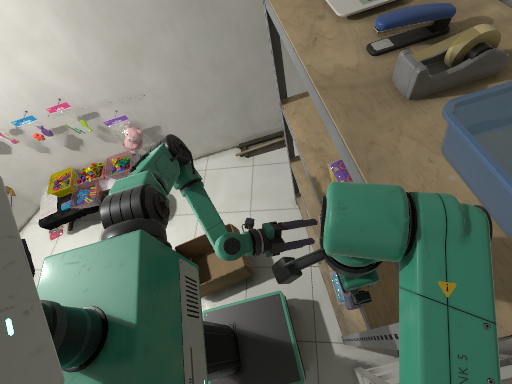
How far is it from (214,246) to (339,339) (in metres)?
1.094

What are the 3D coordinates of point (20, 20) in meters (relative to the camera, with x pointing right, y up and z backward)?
(-1.093, 0.796, -1.196)

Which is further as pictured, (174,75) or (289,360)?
(174,75)

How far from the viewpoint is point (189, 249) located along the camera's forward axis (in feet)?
5.415

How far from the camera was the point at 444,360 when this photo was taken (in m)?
0.176

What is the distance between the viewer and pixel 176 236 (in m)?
1.879

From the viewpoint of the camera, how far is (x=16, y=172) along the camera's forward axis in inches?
76.17

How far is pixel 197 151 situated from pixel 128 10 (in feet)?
3.458

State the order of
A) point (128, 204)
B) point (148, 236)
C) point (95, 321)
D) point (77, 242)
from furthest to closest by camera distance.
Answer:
point (77, 242) > point (128, 204) > point (148, 236) > point (95, 321)

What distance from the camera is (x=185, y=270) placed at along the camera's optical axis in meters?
0.472

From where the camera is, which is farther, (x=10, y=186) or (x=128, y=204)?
(x=10, y=186)

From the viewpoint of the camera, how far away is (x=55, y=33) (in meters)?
1.265

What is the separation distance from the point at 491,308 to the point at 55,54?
72.98 inches

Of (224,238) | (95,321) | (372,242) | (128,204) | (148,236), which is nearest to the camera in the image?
(372,242)

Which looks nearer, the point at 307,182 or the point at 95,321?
the point at 95,321

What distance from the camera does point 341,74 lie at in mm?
485

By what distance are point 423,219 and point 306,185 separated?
3.635ft

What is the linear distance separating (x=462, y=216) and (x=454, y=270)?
0.040 meters

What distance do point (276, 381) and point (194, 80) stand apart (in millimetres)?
1676

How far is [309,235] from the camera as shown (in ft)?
5.169

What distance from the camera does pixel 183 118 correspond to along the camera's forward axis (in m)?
1.839

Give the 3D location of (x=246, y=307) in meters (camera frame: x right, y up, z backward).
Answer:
(-0.048, -0.587, -1.311)

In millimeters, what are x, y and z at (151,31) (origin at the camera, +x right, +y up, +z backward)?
(-545, 836, -1343)
